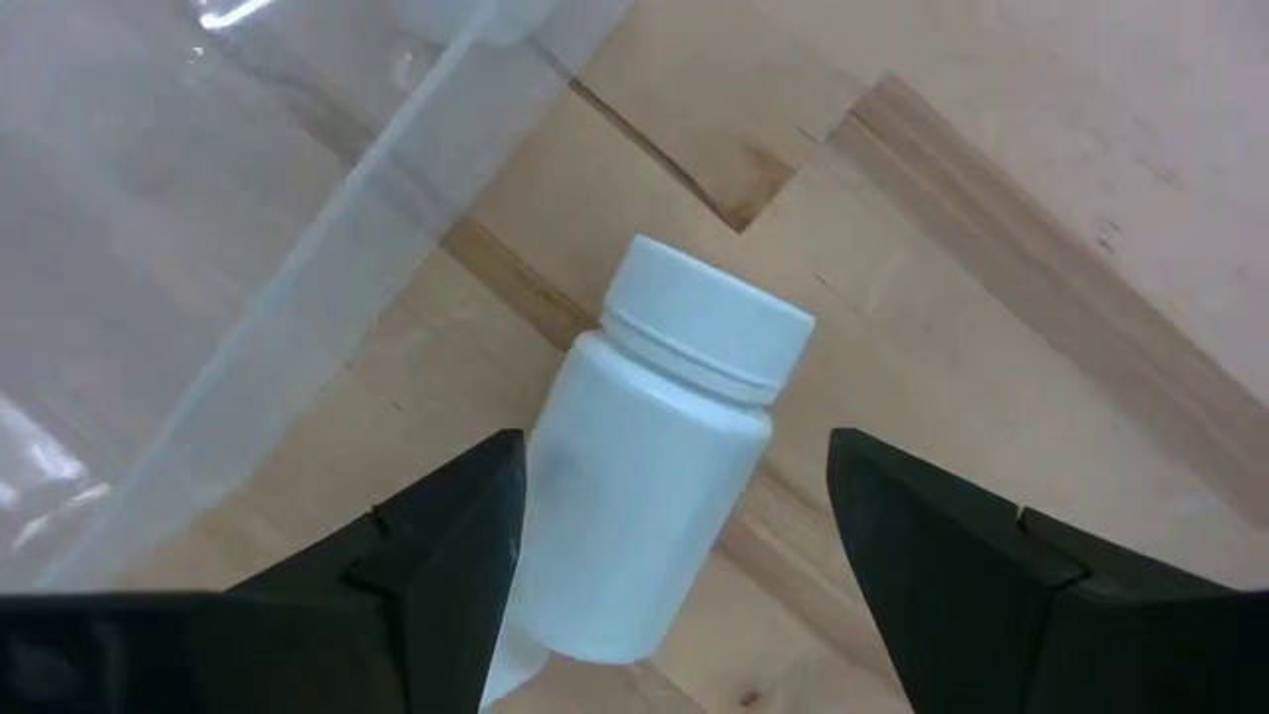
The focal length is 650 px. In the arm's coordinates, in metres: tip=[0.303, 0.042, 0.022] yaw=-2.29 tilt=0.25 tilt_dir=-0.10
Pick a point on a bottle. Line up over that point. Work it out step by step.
Bottle: pixel (649, 437)
Spot straight below the gripper: (693, 463)
Error right in the image ≈ -0.007 m
Error up in the image ≈ 0.005 m
Image right, in the arm's axes = (cos(yaw), sin(yaw)) = (cos(-2.29), sin(-2.29)) = (-0.659, -0.752)
Image up, in the arm's axes = (-sin(yaw), cos(yaw)) = (0.752, -0.659)
Move = error right × image right + error up × image up = -0.007 × (-0.659, -0.752) + 0.005 × (0.752, -0.659) = (0.008, 0.002) m
Target = tip + move = (0.303, 0.042) + (0.008, 0.002) = (0.311, 0.044) m
Length of the move = √(0.008² + 0.002²) = 0.008 m
Already lined up (within 0.02 m)? 0.008 < 0.02, so yes
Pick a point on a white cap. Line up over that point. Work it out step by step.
White cap: pixel (710, 328)
Spot straight below the gripper: (693, 463)
Error right in the image ≈ 0.002 m
Error up in the image ≈ 0.023 m
Image right, in the arm's axes = (cos(yaw), sin(yaw)) = (cos(-2.29), sin(-2.29)) = (-0.659, -0.752)
Image up, in the arm's axes = (-sin(yaw), cos(yaw)) = (0.752, -0.659)
Move = error right × image right + error up × image up = 0.002 × (-0.659, -0.752) + 0.023 × (0.752, -0.659) = (0.016, -0.017) m
Target = tip + move = (0.303, 0.042) + (0.016, -0.017) = (0.319, 0.025) m
Length of the move = √(0.016² + (-0.017)²) = 0.023 m
Already lined up (within 0.02 m)? 0.023 ≥ 0.02, so no
